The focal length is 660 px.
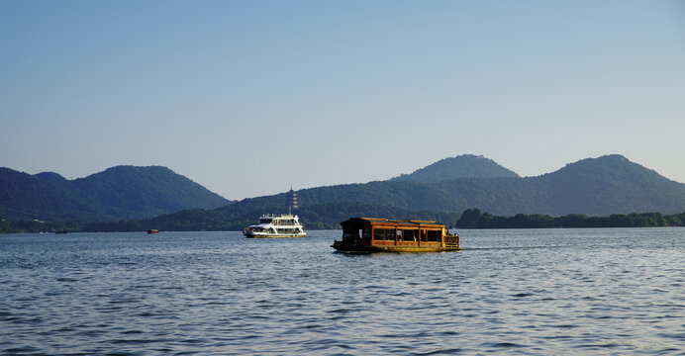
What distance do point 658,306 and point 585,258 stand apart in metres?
47.0

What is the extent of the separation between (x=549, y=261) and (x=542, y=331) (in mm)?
49833

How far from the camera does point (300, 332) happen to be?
2548 centimetres

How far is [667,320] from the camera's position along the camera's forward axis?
89.2 ft

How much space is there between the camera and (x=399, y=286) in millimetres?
43656

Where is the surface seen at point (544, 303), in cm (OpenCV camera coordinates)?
(1040, 643, 3369)

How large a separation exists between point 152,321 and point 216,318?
8.98ft

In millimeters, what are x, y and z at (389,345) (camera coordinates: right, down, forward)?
(1612, 5754, 22484)

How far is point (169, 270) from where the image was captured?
6400 cm

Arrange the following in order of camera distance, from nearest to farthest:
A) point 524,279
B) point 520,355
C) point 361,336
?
point 520,355, point 361,336, point 524,279

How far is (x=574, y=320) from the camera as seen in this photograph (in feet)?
90.5

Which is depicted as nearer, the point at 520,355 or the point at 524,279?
the point at 520,355

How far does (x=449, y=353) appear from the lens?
21109 mm

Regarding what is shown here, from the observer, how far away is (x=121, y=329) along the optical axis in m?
26.8

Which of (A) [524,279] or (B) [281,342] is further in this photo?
(A) [524,279]

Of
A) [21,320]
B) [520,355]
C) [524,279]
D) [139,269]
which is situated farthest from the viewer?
[139,269]

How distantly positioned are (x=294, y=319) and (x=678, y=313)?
1699 cm

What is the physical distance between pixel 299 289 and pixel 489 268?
25.4 meters

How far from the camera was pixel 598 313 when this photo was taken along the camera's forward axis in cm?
2956

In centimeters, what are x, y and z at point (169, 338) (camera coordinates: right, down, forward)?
(-645, 600, 2447)

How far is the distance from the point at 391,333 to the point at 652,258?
60609 mm

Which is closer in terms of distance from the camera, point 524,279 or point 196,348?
point 196,348

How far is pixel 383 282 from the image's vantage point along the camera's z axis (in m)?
46.7
